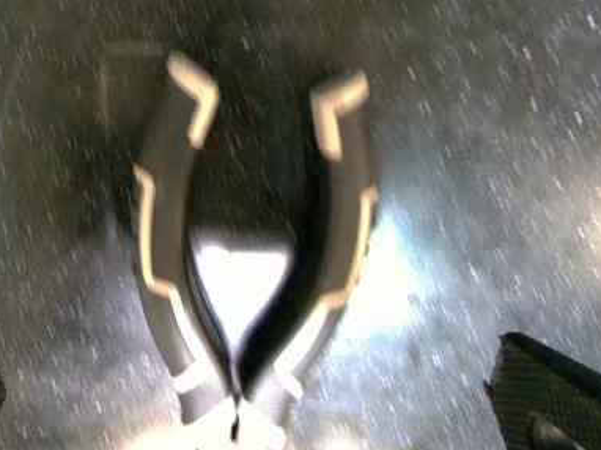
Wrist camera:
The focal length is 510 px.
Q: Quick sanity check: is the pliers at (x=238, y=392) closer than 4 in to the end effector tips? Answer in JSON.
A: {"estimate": true}
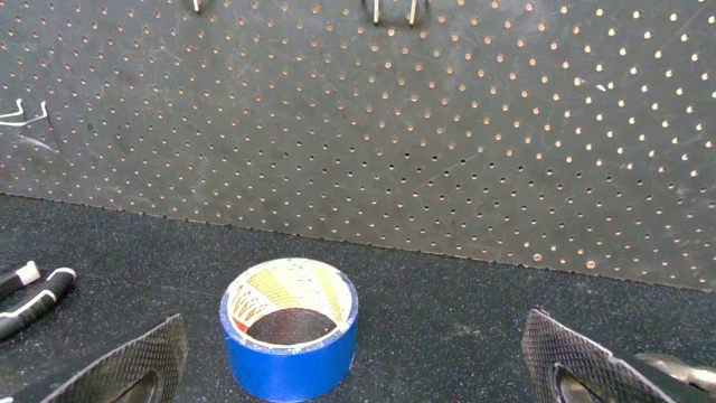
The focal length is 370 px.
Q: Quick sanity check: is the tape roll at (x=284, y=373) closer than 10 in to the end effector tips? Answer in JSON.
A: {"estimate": true}
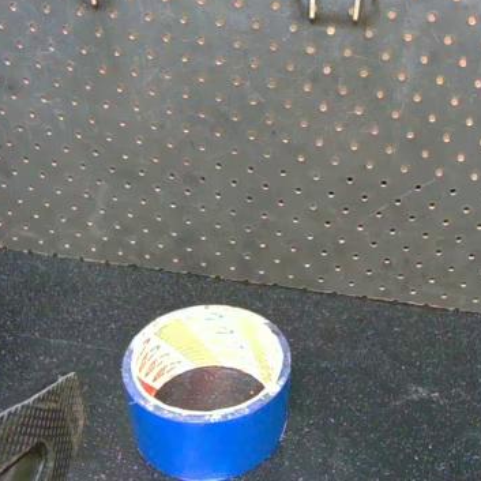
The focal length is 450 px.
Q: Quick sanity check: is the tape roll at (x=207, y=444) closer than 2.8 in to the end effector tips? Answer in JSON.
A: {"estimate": false}
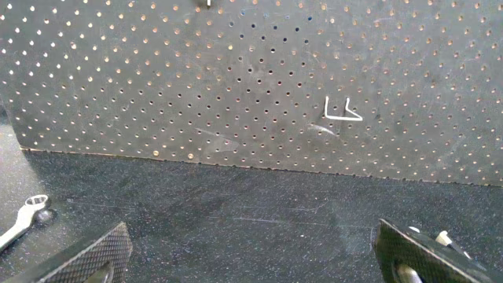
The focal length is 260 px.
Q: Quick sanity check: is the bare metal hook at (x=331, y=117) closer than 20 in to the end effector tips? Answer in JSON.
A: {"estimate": true}
